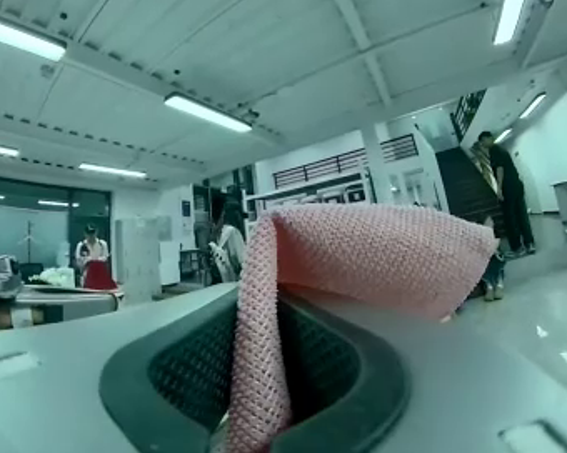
Of the spot at pixel (69, 27) and the spot at pixel (137, 142), nearest the camera position is the spot at pixel (69, 27).
Judging by eye, the spot at pixel (299, 40) is 1.9m from the camera.
The spot at pixel (174, 162) lies at roughly 4.4m from the camera.
The spot at pixel (346, 89) is at a depth of 2.9m.
Relative to the camera, the spot at pixel (160, 124) sits at a depth of 3.1m.
The spot at pixel (359, 185) is at a depth of 3.3m.
